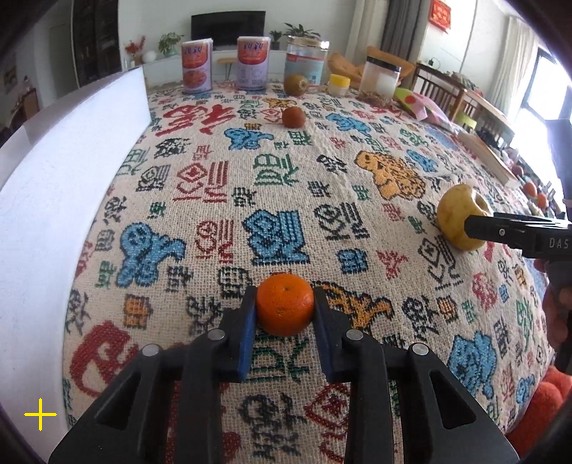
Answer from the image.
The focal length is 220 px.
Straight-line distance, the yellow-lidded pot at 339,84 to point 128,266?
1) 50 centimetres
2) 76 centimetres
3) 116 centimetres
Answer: 1
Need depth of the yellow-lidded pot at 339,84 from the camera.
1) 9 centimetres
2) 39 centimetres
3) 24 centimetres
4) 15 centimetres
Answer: 2
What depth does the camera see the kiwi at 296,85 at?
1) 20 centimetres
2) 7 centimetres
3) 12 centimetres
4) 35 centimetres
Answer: 4
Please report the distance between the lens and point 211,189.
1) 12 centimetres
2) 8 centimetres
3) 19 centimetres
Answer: 3
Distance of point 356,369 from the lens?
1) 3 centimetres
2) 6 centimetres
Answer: 2
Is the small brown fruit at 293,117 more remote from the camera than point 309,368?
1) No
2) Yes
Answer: 2
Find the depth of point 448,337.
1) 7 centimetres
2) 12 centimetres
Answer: 2
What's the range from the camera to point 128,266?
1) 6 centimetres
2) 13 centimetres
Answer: 2
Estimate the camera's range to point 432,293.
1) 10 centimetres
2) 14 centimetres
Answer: 2
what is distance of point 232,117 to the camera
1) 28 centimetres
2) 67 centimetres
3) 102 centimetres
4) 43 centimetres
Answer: 1
